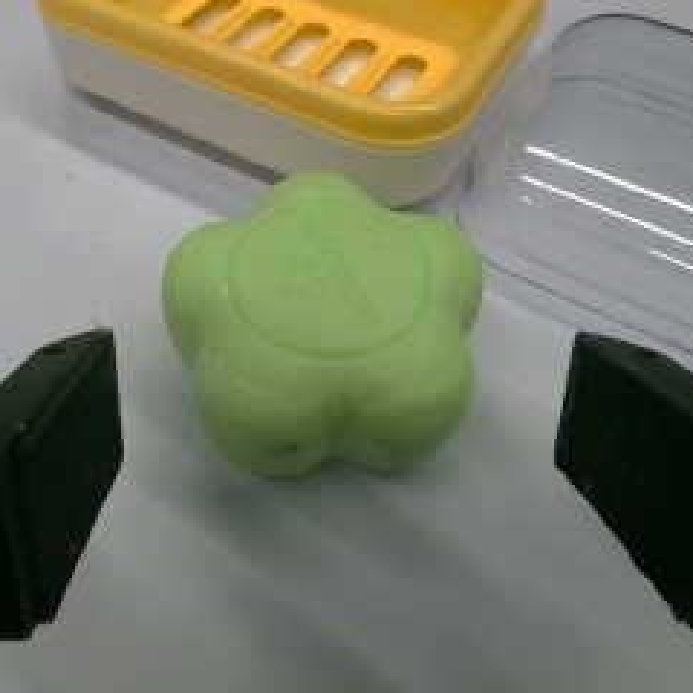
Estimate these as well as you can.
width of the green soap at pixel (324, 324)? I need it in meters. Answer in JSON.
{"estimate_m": 0.059}
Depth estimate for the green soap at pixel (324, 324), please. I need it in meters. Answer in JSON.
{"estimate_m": 0.111}
